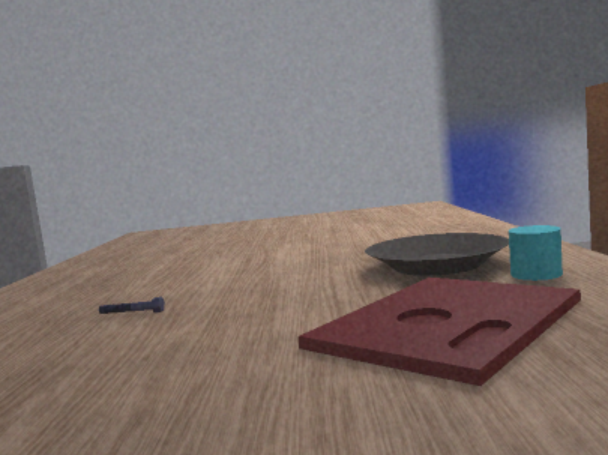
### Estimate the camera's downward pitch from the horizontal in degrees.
7 degrees

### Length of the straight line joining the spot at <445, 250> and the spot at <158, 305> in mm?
306 millimetres

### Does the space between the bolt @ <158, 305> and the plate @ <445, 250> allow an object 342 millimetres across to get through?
no

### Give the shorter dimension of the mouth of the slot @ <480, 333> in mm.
22 millimetres

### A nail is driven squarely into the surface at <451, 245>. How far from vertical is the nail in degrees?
29 degrees

